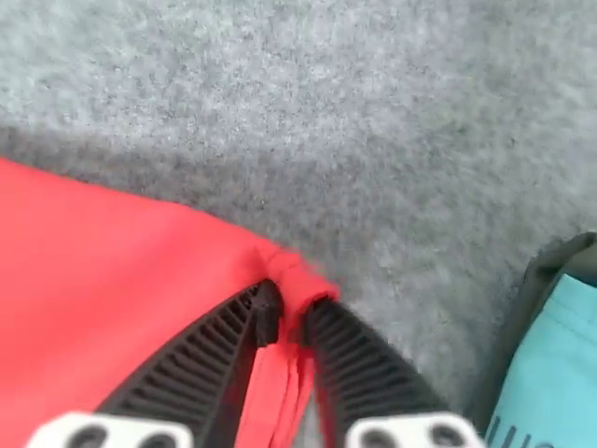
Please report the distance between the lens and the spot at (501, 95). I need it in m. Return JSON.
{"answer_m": 0.182}
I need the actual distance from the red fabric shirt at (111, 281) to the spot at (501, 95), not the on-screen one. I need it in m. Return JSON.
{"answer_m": 0.176}
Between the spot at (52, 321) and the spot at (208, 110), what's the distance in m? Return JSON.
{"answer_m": 0.101}
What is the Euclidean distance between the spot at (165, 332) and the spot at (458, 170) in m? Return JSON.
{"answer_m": 0.137}
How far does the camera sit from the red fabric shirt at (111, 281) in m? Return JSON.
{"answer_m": 0.156}
